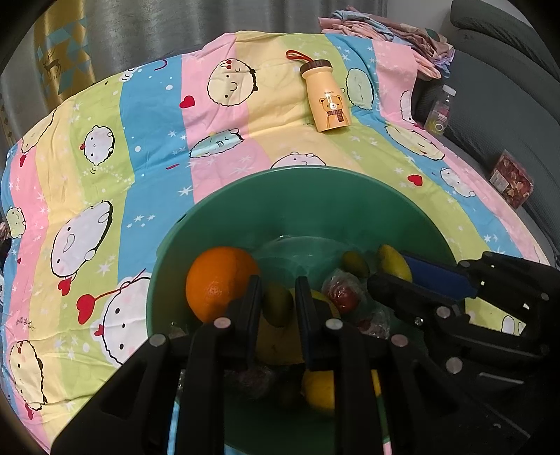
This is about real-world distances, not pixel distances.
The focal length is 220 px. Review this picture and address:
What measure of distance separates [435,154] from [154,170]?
1.892 feet

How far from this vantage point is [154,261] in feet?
0.692

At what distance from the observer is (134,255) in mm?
216

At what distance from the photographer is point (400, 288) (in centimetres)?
9.2

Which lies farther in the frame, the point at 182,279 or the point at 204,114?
the point at 204,114

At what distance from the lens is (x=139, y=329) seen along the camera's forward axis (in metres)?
0.162

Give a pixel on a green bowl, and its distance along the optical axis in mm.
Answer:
[287, 195], 186 mm

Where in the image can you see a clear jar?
(439, 110)

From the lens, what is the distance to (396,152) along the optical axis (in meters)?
0.338

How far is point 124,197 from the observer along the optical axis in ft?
0.936

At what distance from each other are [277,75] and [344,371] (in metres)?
0.437

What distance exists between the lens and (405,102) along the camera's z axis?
452 millimetres

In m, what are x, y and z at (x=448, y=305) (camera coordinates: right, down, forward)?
(0.074, 0.034, 0.069)

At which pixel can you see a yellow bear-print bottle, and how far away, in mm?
[327, 96], 320 mm

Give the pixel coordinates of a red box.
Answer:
(511, 180)

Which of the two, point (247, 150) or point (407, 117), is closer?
point (247, 150)

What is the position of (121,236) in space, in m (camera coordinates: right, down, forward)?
(-0.218, 0.011, 0.234)

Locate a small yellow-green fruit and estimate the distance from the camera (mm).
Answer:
(278, 302), 116 mm

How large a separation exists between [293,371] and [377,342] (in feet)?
0.310

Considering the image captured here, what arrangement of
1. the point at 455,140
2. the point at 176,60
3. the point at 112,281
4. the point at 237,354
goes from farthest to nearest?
the point at 455,140 → the point at 176,60 → the point at 112,281 → the point at 237,354

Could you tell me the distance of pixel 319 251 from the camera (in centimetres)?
20.5

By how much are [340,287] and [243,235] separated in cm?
9.5
